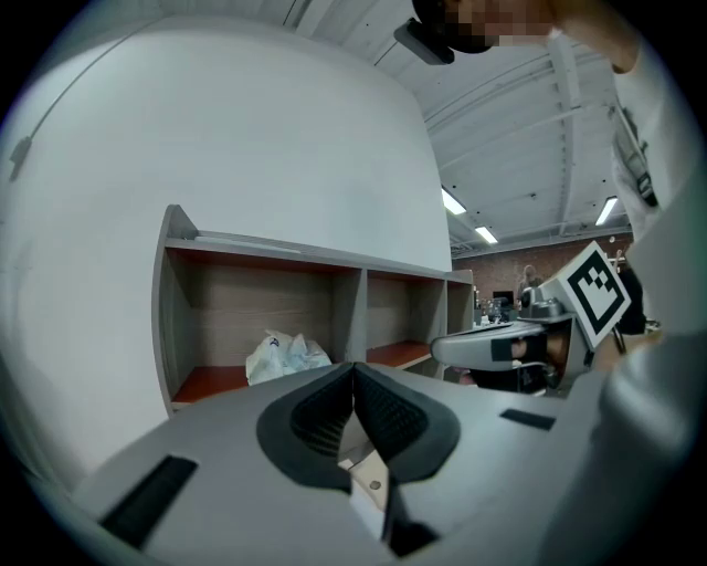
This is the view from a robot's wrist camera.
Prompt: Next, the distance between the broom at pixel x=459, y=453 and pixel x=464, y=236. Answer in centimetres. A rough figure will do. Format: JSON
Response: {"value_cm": null}

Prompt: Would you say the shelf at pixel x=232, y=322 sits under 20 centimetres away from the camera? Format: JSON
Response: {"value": false}

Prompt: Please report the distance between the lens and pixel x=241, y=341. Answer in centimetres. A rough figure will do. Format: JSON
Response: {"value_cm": 28}

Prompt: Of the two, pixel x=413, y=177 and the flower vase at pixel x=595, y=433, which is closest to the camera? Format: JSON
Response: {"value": null}

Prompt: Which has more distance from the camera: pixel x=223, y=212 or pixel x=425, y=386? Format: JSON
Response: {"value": "pixel x=223, y=212"}

